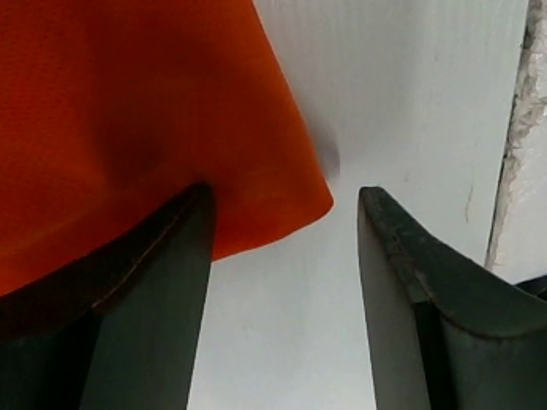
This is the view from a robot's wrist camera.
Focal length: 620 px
sideways offset the orange cloth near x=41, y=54 vs gripper
Give it in cm.
Left by 4.2 cm

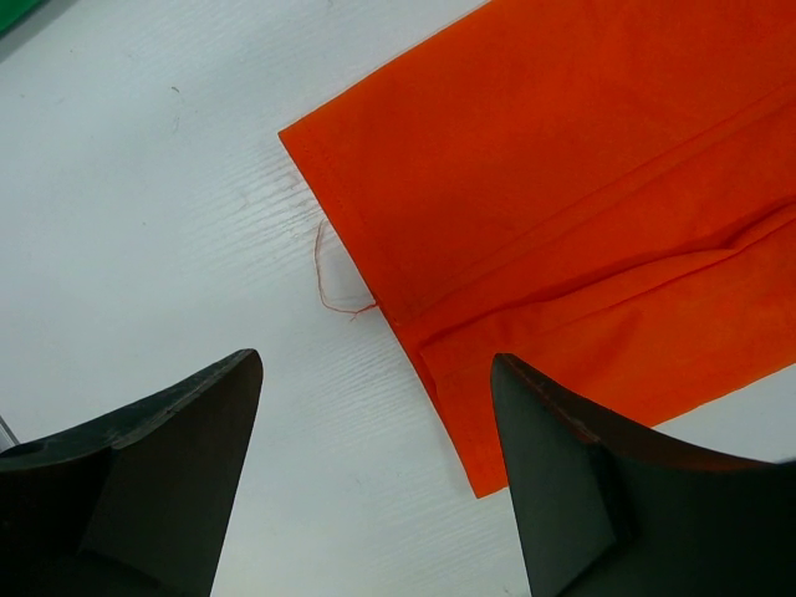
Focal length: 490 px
sideways offset the orange cloth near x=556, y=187 vs gripper
Give it in cm.
Right by 9.1 cm

